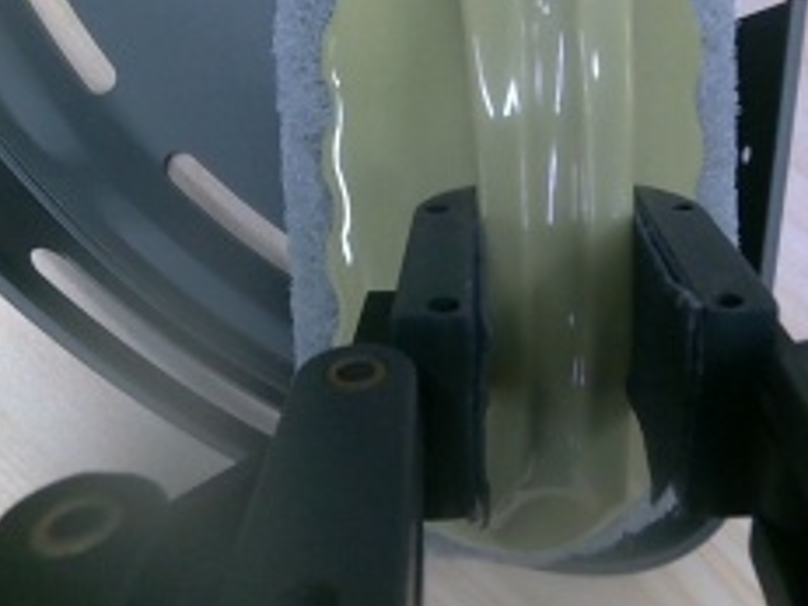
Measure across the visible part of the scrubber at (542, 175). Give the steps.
Physical span ≈ 7.1 cm
Endpoints: (285, 175), (732, 175)
Span in pixels = 732 − 285 = 447 px
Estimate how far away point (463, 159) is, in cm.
10.6
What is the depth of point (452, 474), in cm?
7.9
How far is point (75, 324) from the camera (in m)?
0.150
